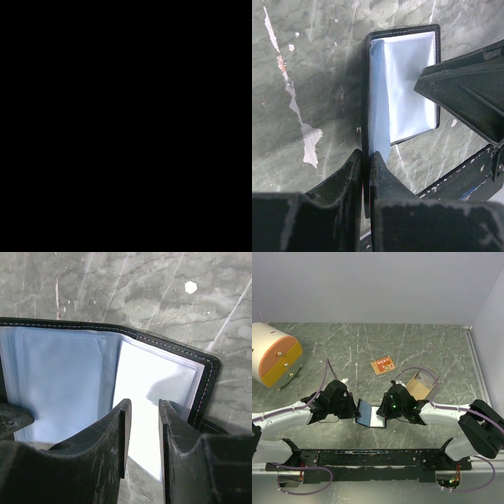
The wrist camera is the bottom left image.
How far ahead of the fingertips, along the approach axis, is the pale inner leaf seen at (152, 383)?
About 0.014 m.
